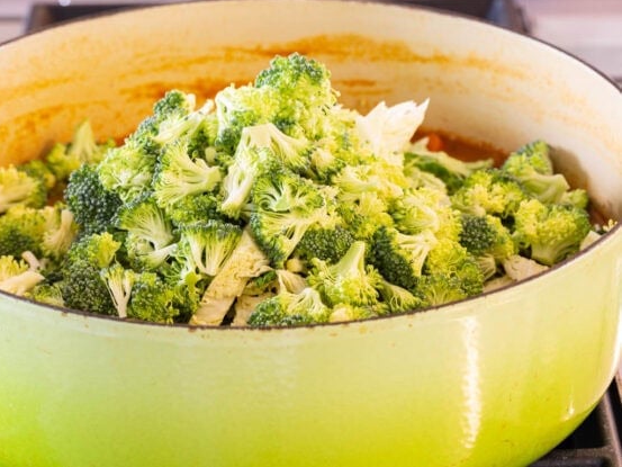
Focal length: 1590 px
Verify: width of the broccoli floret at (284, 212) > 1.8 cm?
Yes.
